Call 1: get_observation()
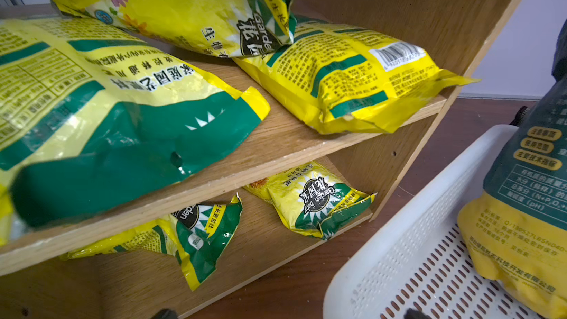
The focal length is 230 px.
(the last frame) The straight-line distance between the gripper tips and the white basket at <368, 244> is 10.2cm.
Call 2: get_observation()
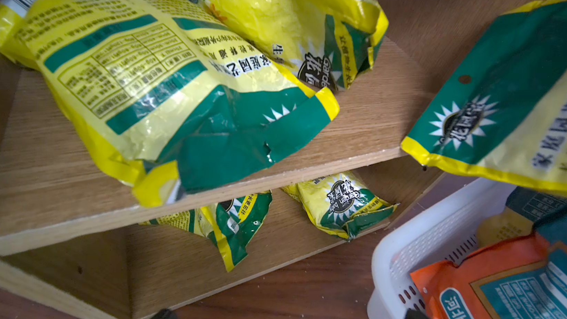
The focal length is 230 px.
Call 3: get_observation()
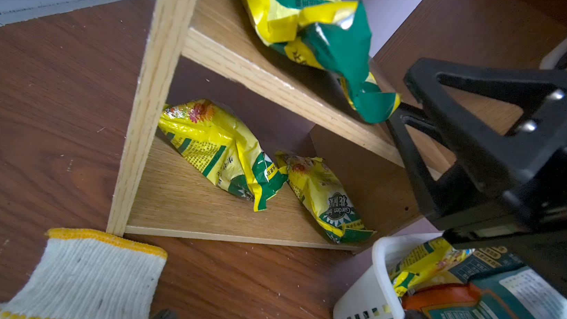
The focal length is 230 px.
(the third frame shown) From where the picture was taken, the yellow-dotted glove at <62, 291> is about 14.6cm away.
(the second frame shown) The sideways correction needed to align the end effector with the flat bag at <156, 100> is 5.5cm to the left.
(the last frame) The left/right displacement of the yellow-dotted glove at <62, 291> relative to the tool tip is 14.2cm to the left.
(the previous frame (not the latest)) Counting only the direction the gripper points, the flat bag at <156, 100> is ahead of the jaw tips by 3.9cm.
